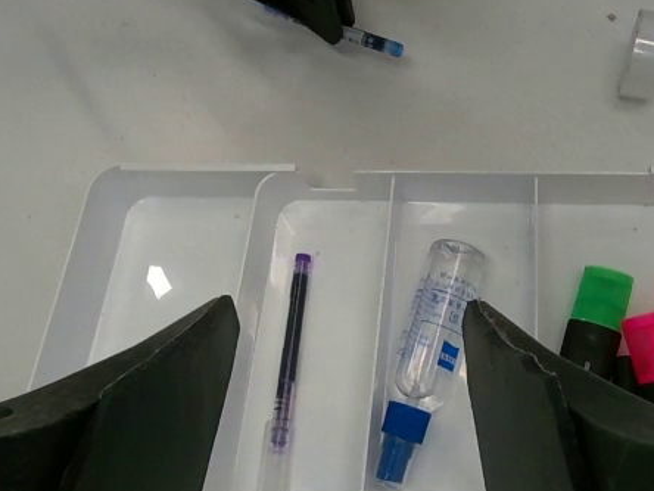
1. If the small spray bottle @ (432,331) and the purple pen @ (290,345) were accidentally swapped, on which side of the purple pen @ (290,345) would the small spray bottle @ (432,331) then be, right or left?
left
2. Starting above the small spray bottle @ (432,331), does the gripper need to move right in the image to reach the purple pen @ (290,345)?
no
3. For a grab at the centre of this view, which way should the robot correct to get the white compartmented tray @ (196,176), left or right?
left
